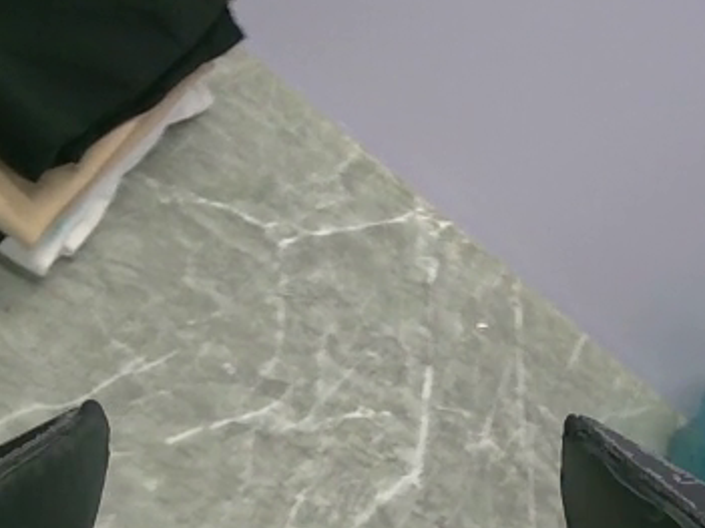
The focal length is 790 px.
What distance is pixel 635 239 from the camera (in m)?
0.666

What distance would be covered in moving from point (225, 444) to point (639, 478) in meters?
0.354

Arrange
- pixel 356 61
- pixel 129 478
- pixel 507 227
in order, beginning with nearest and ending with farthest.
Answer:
pixel 129 478, pixel 356 61, pixel 507 227

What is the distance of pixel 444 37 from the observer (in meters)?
0.598

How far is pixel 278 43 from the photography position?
635 millimetres

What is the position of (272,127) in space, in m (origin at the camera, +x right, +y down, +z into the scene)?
(-0.061, -0.103, 0.610)

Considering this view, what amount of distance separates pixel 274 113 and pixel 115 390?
0.937 ft

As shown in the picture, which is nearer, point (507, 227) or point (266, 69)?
point (266, 69)

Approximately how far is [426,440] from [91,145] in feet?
0.960

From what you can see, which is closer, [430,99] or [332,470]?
[332,470]

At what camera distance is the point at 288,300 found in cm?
52.4

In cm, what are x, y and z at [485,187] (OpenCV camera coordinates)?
(11.2, -6.3, 67.1)

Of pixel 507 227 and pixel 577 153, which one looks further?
pixel 507 227

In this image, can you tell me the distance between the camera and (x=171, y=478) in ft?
1.321

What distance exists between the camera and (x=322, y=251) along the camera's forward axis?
570 mm

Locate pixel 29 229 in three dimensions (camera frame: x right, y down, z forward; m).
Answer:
(-0.145, -0.015, 0.357)

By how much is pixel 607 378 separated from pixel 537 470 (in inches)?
6.83

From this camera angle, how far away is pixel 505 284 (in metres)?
0.699

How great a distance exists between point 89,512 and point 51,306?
29.7 cm

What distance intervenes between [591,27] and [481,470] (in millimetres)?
323

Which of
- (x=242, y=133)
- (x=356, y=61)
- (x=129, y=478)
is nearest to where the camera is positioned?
(x=129, y=478)

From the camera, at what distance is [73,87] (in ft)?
1.177

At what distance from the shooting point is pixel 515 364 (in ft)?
2.113
